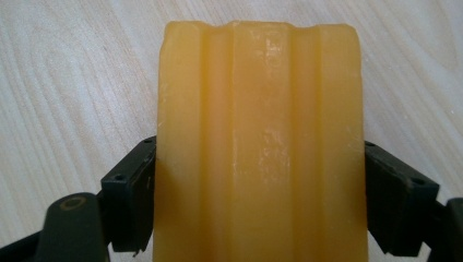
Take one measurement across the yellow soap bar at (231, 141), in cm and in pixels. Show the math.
Physical span ≈ 6.8 cm
Edge pixels: (157, 141), (363, 141)
Apparent span = 363 - 157 = 206 px
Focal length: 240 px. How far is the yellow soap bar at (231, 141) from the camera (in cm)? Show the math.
Depth = focal length × physical span / apparent span = 240 × 6.8 / 206 = 7.9 cm
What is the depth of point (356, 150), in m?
0.078
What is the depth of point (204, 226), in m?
0.076
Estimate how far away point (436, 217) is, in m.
0.063
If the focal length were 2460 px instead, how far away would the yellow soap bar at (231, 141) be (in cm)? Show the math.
Depth = focal length × physical span / apparent span = 2460 × 6.8 / 206 = 81.2 cm
